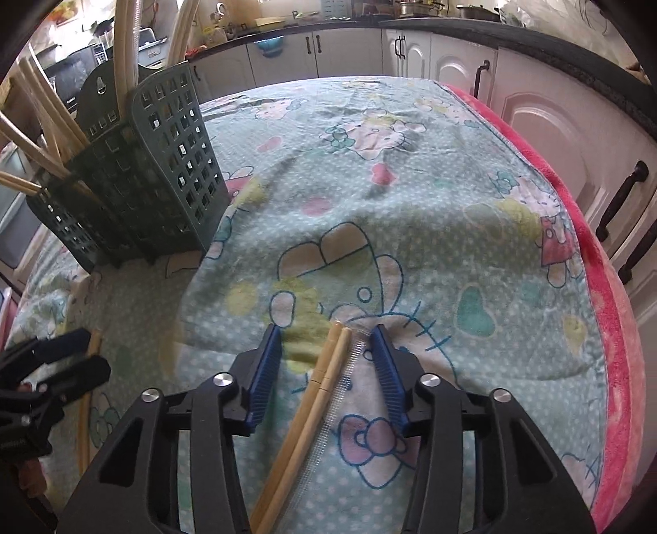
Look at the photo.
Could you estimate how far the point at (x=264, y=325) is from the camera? 12.5 cm
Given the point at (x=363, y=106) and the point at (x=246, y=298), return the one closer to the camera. The point at (x=246, y=298)
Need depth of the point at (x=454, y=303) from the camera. 11.8 cm
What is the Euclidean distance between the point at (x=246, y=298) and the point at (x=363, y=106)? 29.6 cm
